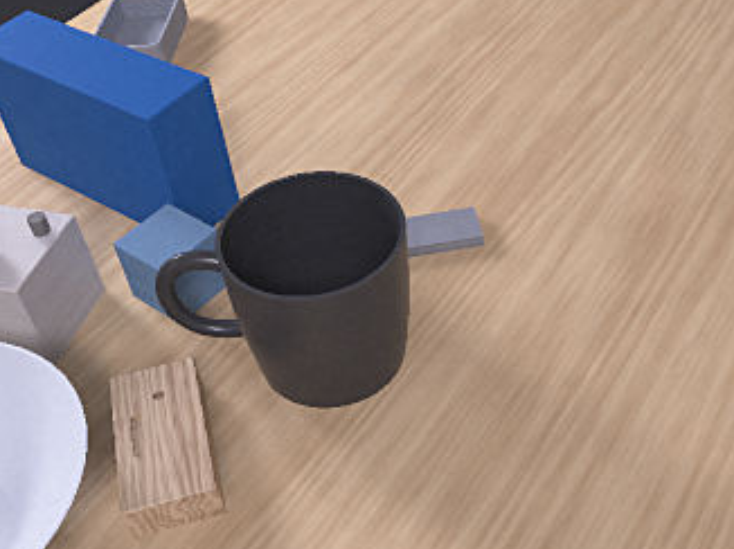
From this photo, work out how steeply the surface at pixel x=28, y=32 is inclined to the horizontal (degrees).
0
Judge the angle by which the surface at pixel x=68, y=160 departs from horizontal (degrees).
90
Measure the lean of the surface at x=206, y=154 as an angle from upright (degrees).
0
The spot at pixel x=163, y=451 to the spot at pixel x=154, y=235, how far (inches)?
5.4
